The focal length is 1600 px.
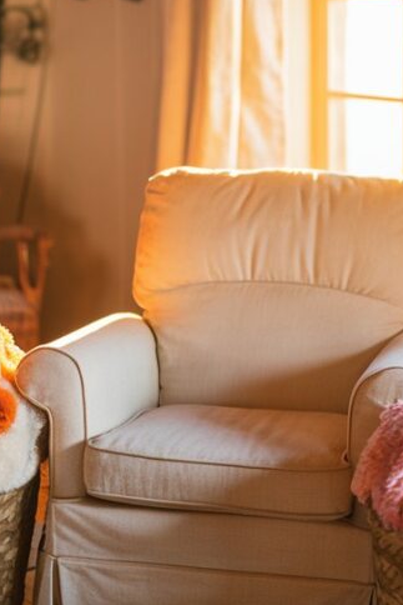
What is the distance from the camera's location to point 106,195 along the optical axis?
556cm

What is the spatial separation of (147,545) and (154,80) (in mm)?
2350

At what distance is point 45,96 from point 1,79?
17 cm

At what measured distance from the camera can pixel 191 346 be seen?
3.61 meters

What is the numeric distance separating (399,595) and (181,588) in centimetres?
58

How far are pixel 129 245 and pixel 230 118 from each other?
3.26 ft

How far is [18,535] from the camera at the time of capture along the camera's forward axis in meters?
3.33

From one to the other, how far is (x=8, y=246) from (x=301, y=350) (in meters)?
2.61

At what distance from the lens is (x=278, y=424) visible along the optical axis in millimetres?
3322

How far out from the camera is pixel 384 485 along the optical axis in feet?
9.01

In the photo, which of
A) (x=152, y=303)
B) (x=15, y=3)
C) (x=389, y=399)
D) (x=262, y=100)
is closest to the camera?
(x=389, y=399)

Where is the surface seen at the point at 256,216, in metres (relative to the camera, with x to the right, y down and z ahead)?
(0.13, -0.20, 3.67)

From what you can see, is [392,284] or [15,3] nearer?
[392,284]

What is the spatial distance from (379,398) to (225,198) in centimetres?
84

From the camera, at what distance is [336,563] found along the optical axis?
311 centimetres

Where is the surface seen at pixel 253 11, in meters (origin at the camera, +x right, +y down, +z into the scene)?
(0.15, -0.82, 4.50)

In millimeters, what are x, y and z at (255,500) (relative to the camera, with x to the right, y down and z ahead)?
(104, 384, 3111)

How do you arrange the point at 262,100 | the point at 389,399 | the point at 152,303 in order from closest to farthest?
the point at 389,399, the point at 152,303, the point at 262,100

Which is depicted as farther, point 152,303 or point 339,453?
point 152,303

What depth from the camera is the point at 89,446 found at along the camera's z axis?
10.6 feet

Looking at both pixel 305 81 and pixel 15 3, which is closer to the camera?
pixel 305 81

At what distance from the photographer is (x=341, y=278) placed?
11.7 feet

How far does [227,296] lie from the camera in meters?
3.63
